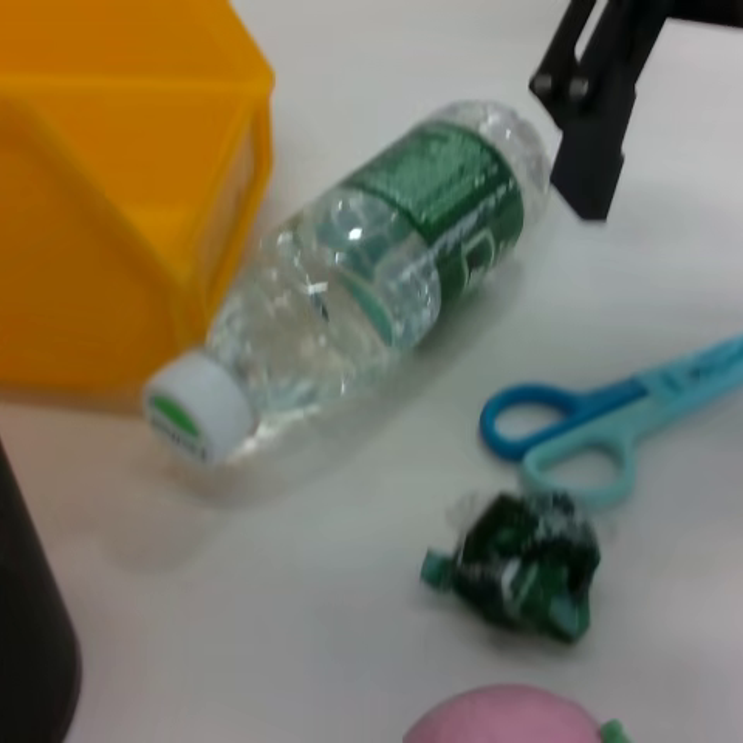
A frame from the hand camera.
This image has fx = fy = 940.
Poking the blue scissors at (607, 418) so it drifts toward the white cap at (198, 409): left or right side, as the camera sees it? right
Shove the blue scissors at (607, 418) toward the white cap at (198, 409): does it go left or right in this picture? left
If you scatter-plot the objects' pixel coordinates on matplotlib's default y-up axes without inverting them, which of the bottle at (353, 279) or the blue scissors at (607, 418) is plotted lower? the bottle
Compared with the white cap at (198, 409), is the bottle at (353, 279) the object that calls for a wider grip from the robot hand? yes
